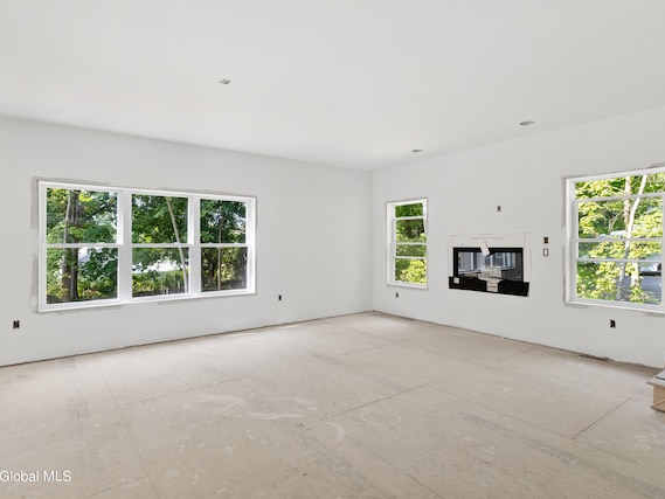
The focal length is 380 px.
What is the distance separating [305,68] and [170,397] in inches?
121

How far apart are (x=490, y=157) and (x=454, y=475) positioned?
460 centimetres

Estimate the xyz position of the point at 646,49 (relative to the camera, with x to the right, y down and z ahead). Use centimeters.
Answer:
(236, -150, 291)

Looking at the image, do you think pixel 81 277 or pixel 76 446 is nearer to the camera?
pixel 76 446

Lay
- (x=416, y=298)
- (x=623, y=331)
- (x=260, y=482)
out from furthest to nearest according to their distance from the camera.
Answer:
(x=416, y=298)
(x=623, y=331)
(x=260, y=482)

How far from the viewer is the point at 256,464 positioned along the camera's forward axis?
7.71ft

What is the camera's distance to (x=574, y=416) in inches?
118

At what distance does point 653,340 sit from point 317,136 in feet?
14.8

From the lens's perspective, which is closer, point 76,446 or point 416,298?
point 76,446

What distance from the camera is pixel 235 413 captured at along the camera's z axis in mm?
3045

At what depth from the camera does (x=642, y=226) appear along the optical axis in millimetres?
4371

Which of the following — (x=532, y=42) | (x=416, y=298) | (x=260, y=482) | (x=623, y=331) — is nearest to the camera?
(x=260, y=482)

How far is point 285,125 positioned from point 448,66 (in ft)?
6.90

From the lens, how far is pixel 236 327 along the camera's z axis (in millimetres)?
5854

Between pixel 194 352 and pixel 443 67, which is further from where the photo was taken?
pixel 194 352

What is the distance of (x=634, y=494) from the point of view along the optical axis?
82.3 inches

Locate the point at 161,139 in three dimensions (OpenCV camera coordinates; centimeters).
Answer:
(-233, -150, 515)

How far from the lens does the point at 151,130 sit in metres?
4.71

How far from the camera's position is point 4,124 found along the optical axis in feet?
13.7

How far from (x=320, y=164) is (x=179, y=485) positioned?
5.52 metres

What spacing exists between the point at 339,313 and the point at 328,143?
3186 millimetres

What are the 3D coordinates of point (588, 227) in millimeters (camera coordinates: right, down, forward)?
(3179, -276, 4795)

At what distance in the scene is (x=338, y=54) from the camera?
293cm
